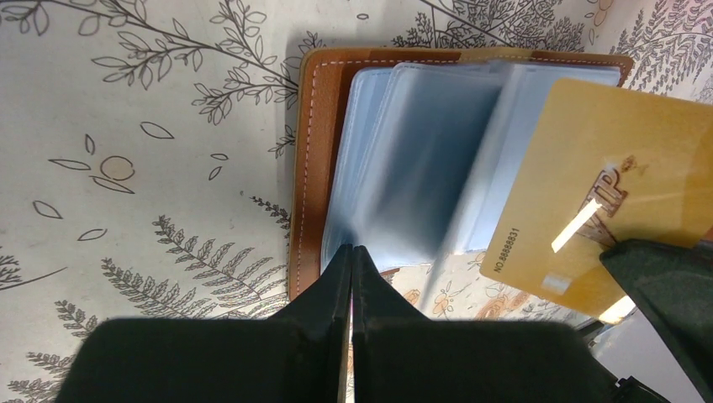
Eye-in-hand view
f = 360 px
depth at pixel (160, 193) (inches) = 4.0
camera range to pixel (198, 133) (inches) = 3.9
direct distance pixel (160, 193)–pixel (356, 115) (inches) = 2.4
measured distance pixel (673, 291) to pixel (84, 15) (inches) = 6.8
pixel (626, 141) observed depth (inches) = 4.0
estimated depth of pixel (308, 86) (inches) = 4.1
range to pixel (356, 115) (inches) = 4.4
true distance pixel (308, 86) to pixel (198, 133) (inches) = 1.3
